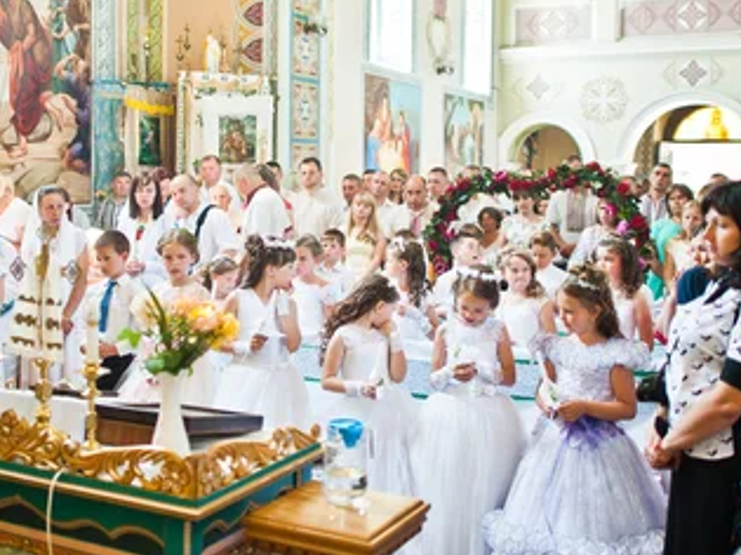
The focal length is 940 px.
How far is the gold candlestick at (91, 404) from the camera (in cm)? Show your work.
Endpoints: (91, 356), (91, 447)
True size ≈ 30.1 cm
Size in the image = 447 - 356 = 91 px
Distance from the camera = focal length * true size / size in the image = 940 * 30.1 / 91 = 310.9 cm
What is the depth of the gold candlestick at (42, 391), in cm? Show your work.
Endpoints: (43, 356), (43, 426)
True size ≈ 24.3 cm
Size in the image = 426 - 356 = 70 px
Distance from the camera = focal length * true size / size in the image = 940 * 24.3 / 70 = 326.3 cm
